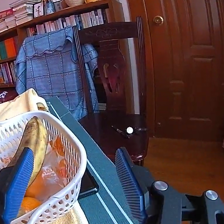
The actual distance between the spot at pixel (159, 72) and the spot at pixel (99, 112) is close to 556 mm.
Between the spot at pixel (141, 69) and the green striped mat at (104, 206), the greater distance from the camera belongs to the spot at pixel (141, 69).
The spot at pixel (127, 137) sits 833 mm from the camera.
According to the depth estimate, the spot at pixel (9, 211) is 66 mm from the camera.
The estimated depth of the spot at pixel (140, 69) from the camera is 976 mm.
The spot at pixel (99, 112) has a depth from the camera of 1152 mm.
